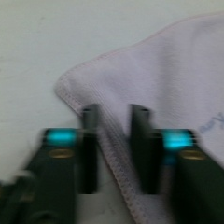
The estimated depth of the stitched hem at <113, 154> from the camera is 9.1 cm.
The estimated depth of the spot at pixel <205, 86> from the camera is 12.8 cm.
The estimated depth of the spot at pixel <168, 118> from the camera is 10.5 cm.
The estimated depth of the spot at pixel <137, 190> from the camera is 8.3 cm.
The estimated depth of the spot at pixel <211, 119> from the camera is 10.9 cm.
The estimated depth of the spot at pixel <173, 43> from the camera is 15.3 cm.
